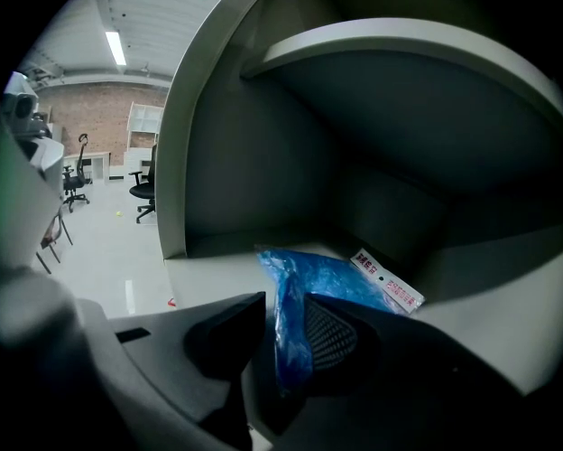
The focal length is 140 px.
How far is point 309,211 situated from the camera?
1.081ft

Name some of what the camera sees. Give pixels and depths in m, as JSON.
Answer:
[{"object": "flat white header card", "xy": [386, 282], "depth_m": 0.159}, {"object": "compartment floor", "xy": [220, 258], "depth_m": 0.145}]

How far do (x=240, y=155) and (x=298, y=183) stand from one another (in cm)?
12.9

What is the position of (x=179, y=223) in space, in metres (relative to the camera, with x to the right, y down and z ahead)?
(-0.092, -0.002, 0.107)

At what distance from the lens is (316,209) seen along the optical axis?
0.35 m

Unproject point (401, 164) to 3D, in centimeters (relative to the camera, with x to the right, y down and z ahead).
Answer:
(25.9, -13.4, 22.1)

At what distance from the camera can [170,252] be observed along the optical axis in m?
0.11

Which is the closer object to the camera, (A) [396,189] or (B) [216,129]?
(B) [216,129]

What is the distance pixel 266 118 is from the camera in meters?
0.14

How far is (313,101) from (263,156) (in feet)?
0.35

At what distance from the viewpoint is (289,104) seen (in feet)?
0.48

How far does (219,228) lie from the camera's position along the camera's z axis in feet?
0.58

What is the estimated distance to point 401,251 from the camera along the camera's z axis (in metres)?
0.29

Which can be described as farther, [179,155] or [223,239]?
[223,239]

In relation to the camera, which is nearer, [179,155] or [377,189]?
[179,155]

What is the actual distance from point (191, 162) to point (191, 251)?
9.6 centimetres

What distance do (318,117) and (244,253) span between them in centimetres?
24.6

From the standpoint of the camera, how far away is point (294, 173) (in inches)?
8.92
